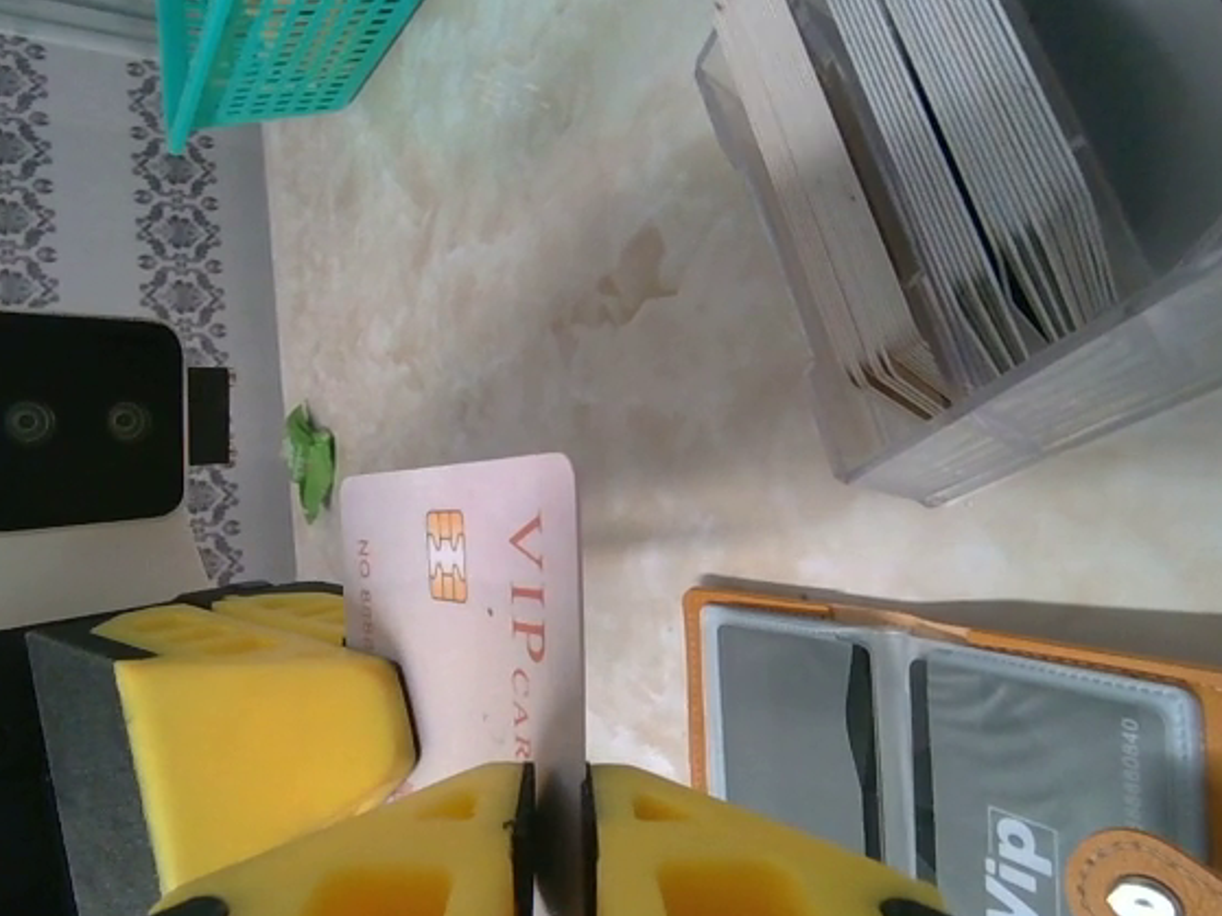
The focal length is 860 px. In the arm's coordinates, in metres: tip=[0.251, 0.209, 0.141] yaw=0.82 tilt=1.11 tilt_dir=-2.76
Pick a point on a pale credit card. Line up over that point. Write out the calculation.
Pale credit card: at (477, 582)
Where the gripper would land: (1140, 659)
Gap right in the picture ≈ -0.012 m
Gap up in the picture ≈ 0.023 m
Picture right, in the arm's axes = (cos(yaw), sin(yaw)) = (cos(0.82), sin(0.82)) = (0.682, 0.731)
Picture up, in the arm's axes = (-sin(yaw), cos(yaw)) = (-0.731, 0.682)
Move = gap right * picture right + gap up * picture up = -0.012 * (0.682, 0.731) + 0.023 * (-0.731, 0.682) = (-0.025, 0.007) m
Target = tip + move = (0.251, 0.209) + (-0.025, 0.007) = (0.226, 0.216) m
Length of the move = sqrt((-0.025)^2 + 0.007^2) = 0.026 m
Lined up before moving (within 0.02 m)? 0.026 >= 0.02, so no
